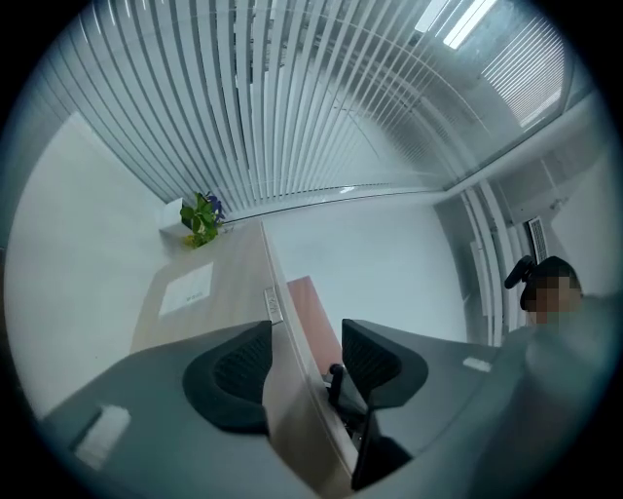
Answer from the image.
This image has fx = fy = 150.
**Question:** I wonder if the point at (310, 245) is further away from the camera than the point at (292, 204). (yes/no)
**Answer:** Yes

**Question:** Find the distance between the point at (420, 272) and the camera. Answer in centimeters. Number only.
**Answer:** 102.6

**Question:** Length of the straight line joining the point at (409, 301) and the point at (238, 331)? Answer in centimeters. Number only.
**Answer:** 118.5

**Question:** Where along the depth axis is the point at (394, 127), counting from the camera? Answer in centimeters. Number only.
**Answer:** 31.3

**Question:** What's the range from the camera to the point at (409, 301)? Answer in centimeters. Number only.
**Answer:** 93.1

**Question:** Of the point at (253, 190) and the point at (238, 331), which sits deeper in the scene?
**Answer:** point at (253, 190)

